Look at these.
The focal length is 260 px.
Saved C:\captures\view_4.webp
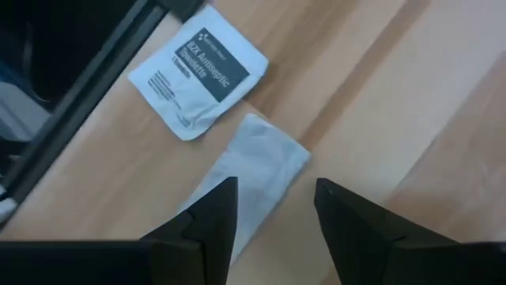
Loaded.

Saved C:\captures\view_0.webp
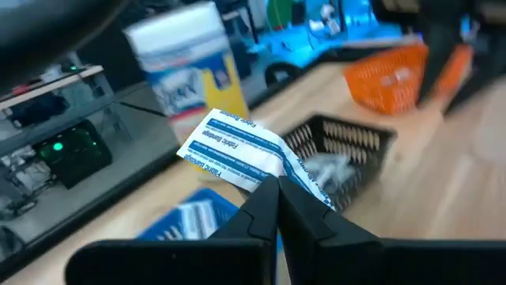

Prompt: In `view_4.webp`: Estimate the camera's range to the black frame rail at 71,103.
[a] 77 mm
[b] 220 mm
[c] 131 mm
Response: [c] 131 mm

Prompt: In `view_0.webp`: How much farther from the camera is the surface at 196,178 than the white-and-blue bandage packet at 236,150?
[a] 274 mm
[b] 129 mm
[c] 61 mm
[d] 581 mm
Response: [a] 274 mm

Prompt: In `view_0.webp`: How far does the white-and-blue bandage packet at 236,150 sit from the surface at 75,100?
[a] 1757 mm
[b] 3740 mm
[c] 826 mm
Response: [b] 3740 mm

